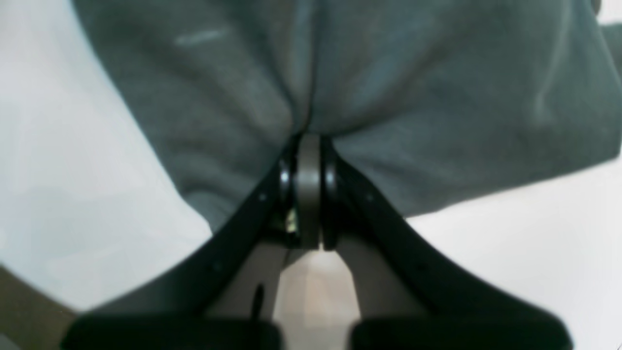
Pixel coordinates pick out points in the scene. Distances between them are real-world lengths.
Q1. distance from pixel (227, 193) to pixel (228, 132)? Round it. Tell me briefly.
A1. I get 3 cm.

Q2. I want to know how far pixel (355, 39) is from the camera. Round it. Tell me briefly.
A2. About 10 cm from the camera.

Q3. In this picture, how far from the camera is pixel (298, 54)? Round it. Tell me briefly.
A3. That's 10 cm.

Q4. Which is the more faraway one, pixel (542, 226) or pixel (227, 193)? Tell me briefly.
A4. Pixel (542, 226) is the more distant one.

Q5. Need depth of pixel (228, 132) from the camera. Round it. Tell me briefly.
A5. Somewhere near 11 cm.

Q6. Which one's nearer, pixel (265, 201) or pixel (556, 238)? Tell me briefly.
A6. The nearer one is pixel (265, 201).

